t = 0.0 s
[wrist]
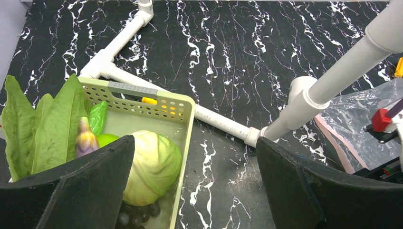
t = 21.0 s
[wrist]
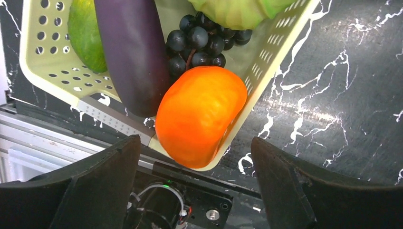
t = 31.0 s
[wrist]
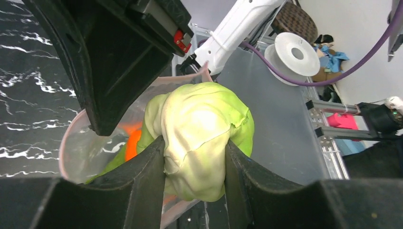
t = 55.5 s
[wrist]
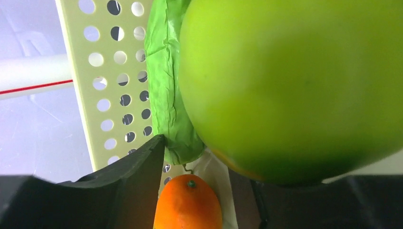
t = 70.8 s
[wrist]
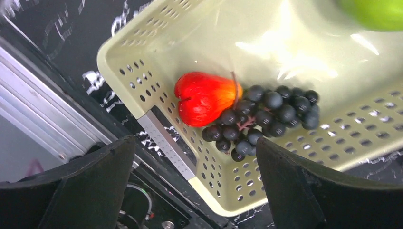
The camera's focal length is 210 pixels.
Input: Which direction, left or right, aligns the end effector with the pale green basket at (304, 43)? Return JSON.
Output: {"estimate": "right"}
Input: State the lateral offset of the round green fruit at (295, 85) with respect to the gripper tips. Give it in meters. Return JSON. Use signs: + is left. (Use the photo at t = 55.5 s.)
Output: {"left_m": -0.03}
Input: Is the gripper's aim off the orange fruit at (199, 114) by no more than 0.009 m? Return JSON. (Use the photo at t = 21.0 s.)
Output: {"estimate": false}
